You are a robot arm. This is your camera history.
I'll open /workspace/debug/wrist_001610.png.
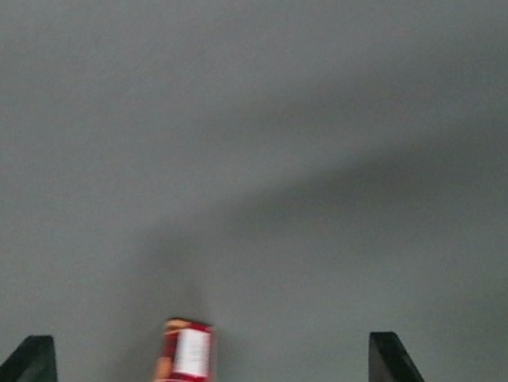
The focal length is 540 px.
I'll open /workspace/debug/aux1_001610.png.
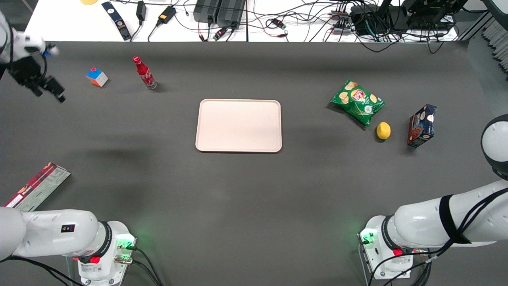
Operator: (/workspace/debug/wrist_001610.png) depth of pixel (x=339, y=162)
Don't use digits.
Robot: Forty-six centimetres.
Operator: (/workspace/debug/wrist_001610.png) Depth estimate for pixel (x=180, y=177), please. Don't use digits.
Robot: Forty-five centimetres.
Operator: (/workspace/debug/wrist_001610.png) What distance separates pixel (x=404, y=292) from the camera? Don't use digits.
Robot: Fifty-one centimetres.
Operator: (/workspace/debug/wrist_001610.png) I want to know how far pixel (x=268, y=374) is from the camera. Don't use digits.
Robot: Fifty-three centimetres.
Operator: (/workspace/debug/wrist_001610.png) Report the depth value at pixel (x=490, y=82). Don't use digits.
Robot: Forty-four centimetres.
